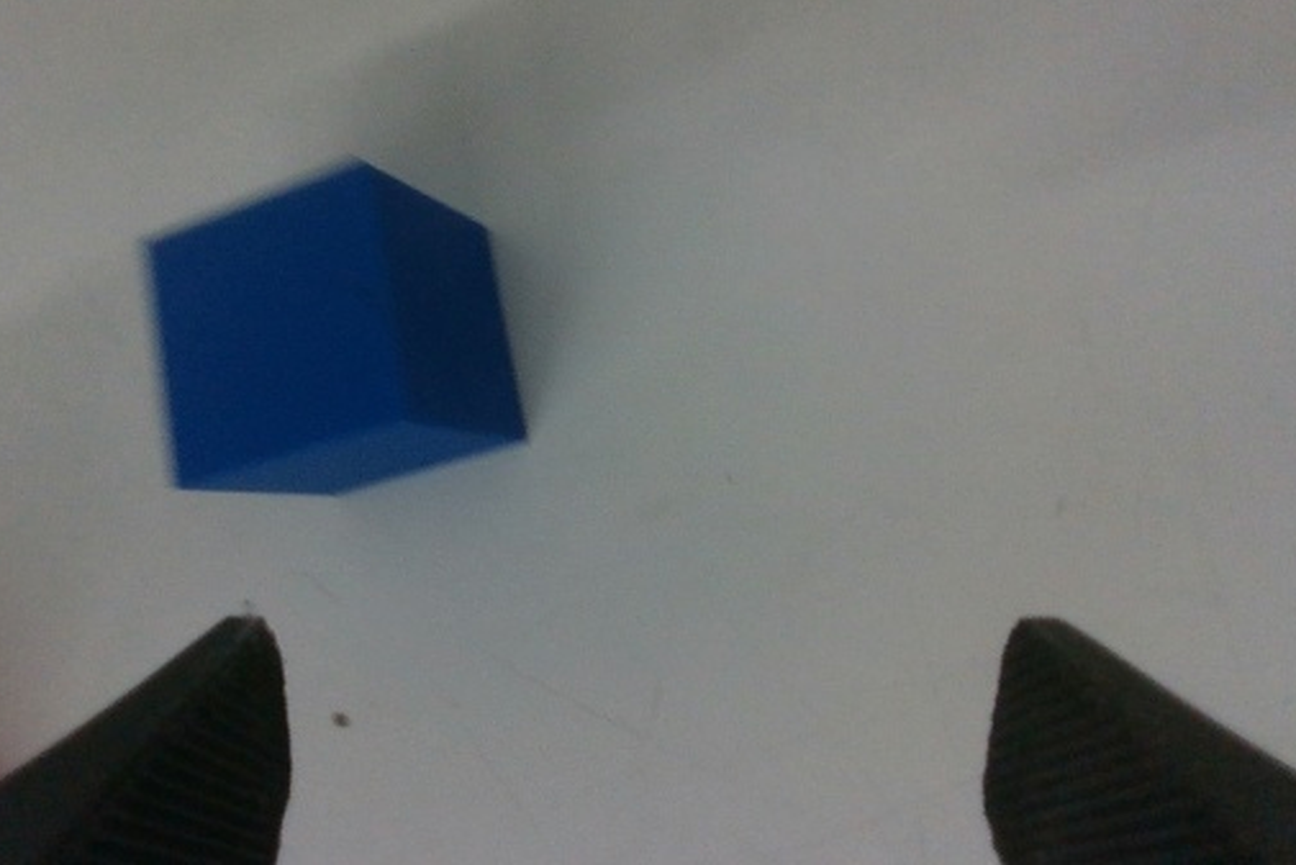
Q: Please check if the blue cube near [327, 301]'s width goes beyond 0.03m.
A: Yes
B: No
A: A
